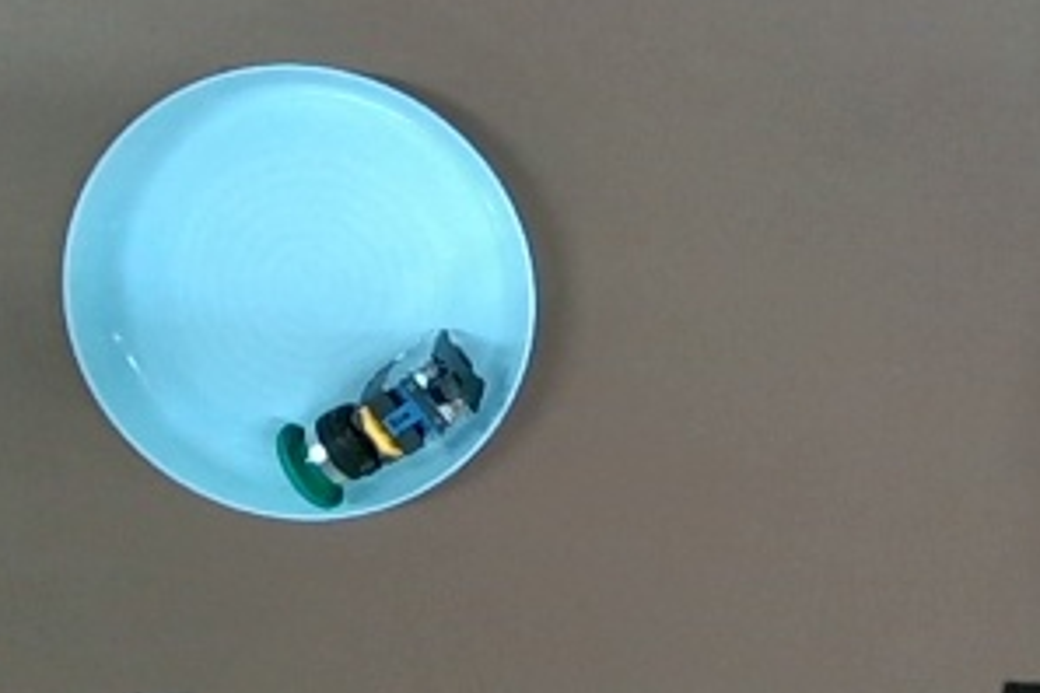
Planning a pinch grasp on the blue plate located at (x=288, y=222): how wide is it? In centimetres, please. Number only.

18.6

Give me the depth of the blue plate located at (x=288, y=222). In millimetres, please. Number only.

544

